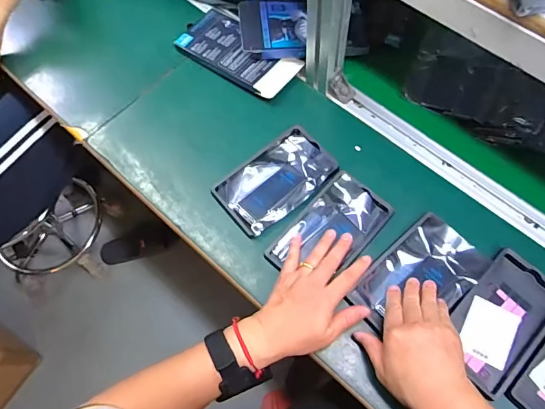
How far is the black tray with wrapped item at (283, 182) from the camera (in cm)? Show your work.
Edge pixels: (232, 218), (323, 148)
Actual size: about 15.7 cm
Apparent size = sqrt((323 - 232)^2 + (218 - 148)^2) = 115 px
Focal length: about 400 px
Depth = focal length * actual size / apparent size = 400 * 15.7 / 115 = 54.6 cm
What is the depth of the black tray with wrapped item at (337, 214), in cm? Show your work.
Edge pixels: (358, 181), (278, 268)
Actual size: about 15.3 cm
Apparent size = sqrt((358 - 278)^2 + (268 - 181)^2) = 118 px
Depth = focal length * actual size / apparent size = 400 * 15.3 / 118 = 51.9 cm
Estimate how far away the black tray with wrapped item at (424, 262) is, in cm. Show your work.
Edge pixels: (371, 327), (462, 236)
Actual size: about 15.6 cm
Apparent size = sqrt((462 - 371)^2 + (327 - 236)^2) = 129 px
Depth = focal length * actual size / apparent size = 400 * 15.6 / 129 = 48.4 cm
